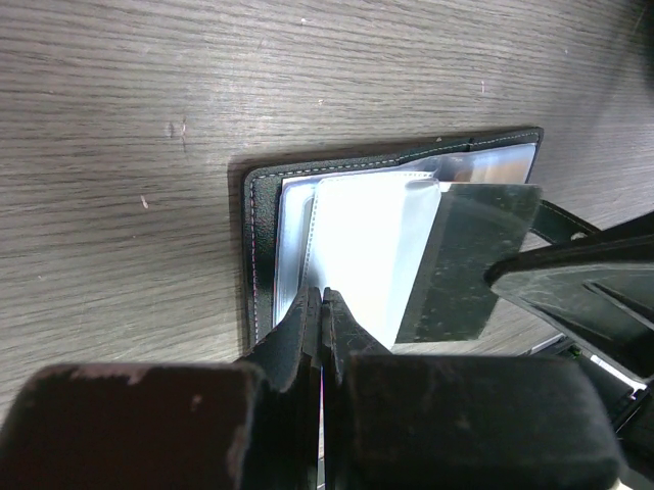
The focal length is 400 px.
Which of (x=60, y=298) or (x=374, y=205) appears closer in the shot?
(x=60, y=298)

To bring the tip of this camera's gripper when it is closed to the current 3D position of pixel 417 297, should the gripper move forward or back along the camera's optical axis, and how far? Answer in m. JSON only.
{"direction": "forward", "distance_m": 0.033}

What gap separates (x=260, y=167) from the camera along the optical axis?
124mm

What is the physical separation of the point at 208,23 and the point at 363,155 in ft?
0.216

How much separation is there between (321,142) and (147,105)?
0.055 meters

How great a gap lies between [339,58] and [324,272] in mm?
74

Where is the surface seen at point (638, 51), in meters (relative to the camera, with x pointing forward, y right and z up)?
(0.218, 0.170, 0.107)

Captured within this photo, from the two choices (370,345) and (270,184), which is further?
(270,184)

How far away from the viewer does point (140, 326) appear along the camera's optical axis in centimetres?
12.9

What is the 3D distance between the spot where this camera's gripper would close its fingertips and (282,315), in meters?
0.017

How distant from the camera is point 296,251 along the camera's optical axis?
0.142 meters

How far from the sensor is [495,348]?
1.029 ft

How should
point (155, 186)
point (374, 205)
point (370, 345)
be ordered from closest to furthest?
point (370, 345), point (155, 186), point (374, 205)

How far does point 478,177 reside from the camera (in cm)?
17.7

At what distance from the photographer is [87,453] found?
2.9 centimetres

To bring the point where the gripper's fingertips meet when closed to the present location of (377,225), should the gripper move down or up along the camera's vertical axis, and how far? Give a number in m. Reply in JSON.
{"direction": "up", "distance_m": 0.027}

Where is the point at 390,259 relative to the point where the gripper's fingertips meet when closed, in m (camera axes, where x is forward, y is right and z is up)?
(0.016, 0.029, 0.013)

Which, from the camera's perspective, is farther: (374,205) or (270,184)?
(374,205)

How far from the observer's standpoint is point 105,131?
0.320 feet

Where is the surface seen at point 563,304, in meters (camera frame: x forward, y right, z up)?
(0.172, 0.102, -0.025)

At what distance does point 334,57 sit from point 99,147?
7.1 cm

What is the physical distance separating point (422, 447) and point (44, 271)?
4.40 inches

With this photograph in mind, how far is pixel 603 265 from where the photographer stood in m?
0.154

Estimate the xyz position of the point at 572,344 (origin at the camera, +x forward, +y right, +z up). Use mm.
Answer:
(398, 245, -97)

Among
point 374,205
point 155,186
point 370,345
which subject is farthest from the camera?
point 374,205

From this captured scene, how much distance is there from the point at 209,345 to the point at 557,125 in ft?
0.661

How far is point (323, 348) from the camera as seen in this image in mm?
86
